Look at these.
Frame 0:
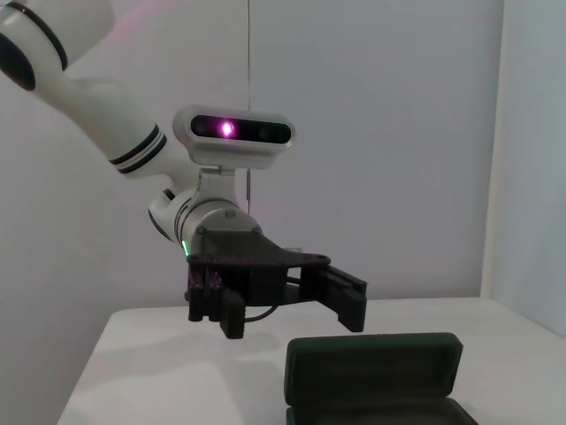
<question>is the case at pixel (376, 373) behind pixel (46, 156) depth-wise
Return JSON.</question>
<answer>{"answer": false}</answer>
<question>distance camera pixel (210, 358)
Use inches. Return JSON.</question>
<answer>{"answer_in": 24.2}</answer>
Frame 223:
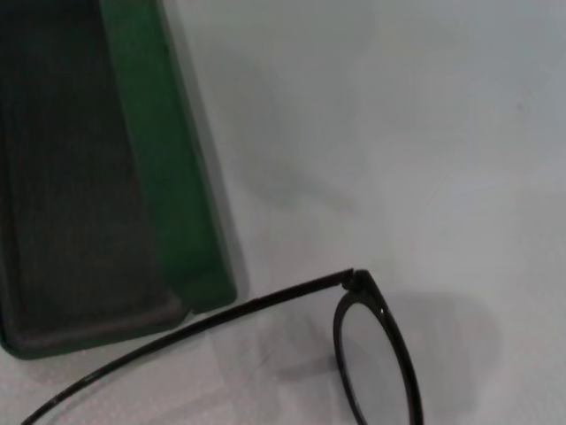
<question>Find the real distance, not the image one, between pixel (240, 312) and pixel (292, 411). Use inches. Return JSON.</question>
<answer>{"answer_in": 1.8}</answer>
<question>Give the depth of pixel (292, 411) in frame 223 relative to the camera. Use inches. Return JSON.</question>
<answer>{"answer_in": 8.9}</answer>
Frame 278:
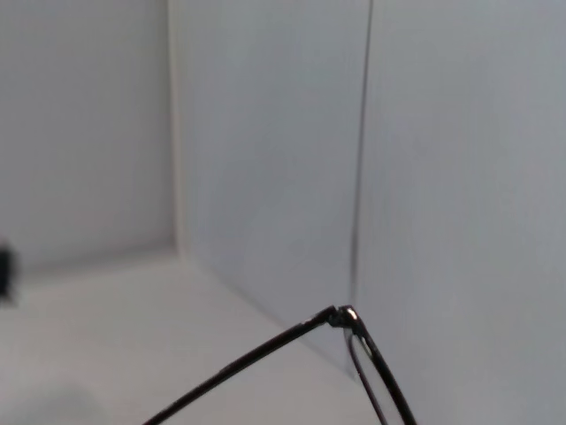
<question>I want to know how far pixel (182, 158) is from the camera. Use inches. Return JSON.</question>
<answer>{"answer_in": 32.3}</answer>
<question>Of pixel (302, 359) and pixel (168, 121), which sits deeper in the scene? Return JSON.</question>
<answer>{"answer": "pixel (168, 121)"}</answer>
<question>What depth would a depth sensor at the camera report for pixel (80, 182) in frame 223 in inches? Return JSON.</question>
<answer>{"answer_in": 9.2}</answer>
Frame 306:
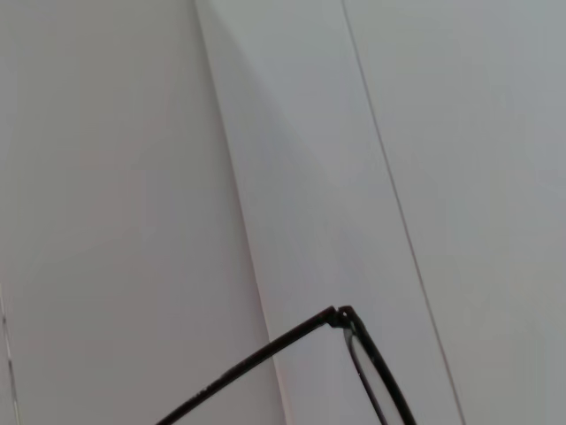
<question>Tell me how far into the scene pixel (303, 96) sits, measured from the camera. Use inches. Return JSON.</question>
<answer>{"answer_in": 24.6}</answer>
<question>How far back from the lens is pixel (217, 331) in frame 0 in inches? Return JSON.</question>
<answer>{"answer_in": 27.1}</answer>
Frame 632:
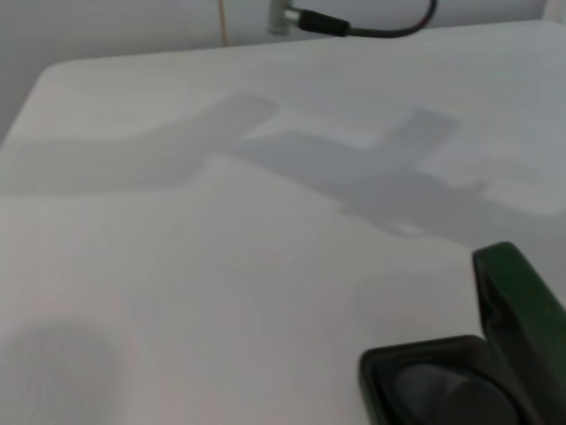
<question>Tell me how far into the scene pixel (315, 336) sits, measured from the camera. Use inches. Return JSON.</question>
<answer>{"answer_in": 11.8}</answer>
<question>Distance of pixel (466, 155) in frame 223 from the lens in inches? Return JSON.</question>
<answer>{"answer_in": 11.6}</answer>
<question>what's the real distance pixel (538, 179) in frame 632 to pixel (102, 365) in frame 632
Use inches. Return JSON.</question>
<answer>{"answer_in": 13.1}</answer>
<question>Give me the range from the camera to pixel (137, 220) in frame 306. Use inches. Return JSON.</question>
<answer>{"answer_in": 27.1}</answer>
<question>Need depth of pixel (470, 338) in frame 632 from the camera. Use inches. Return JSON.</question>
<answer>{"answer_in": 11.5}</answer>
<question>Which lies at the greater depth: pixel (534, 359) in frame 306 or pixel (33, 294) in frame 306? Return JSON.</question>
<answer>{"answer": "pixel (33, 294) in frame 306"}</answer>
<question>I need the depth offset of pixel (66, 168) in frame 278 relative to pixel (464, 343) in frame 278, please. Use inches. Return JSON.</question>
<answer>{"answer_in": 12.7}</answer>
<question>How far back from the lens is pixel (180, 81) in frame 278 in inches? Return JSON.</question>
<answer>{"answer_in": 30.7}</answer>
